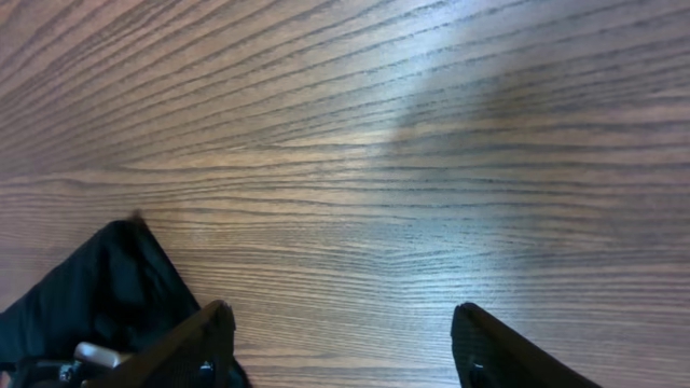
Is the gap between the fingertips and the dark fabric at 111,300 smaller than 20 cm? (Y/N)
N
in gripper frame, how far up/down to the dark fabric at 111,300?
down 11.8 cm
